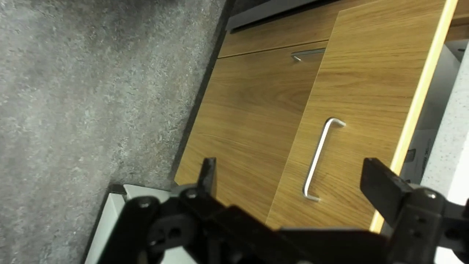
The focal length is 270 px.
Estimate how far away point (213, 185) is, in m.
0.132
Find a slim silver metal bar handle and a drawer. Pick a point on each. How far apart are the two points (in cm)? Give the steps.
Slim silver metal bar handle: pixel (332, 120), depth ≈ 33.4 cm
Drawer: pixel (378, 64), depth ≈ 32.8 cm
Difference across the image ≈ 8.6 cm
Depth difference = 33.4 − 32.8 = 0.6 cm
Straight-line distance = √(difference across the image² + depth difference²) = √(8.6² + 0.6²) = 8.6 cm
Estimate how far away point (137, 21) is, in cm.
87.3
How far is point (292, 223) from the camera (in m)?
0.363
